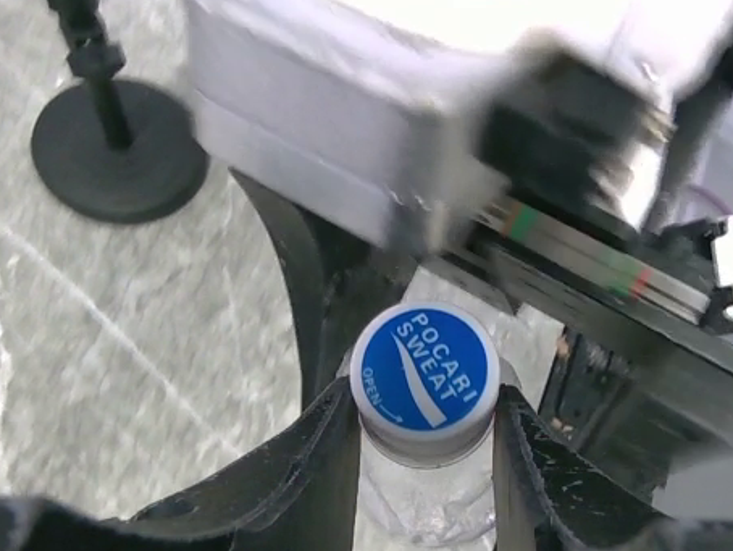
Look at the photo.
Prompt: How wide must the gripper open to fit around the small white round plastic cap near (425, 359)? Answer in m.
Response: About 0.029 m, judging by the image.

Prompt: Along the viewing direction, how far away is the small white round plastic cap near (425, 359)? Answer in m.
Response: I'd estimate 0.125 m.

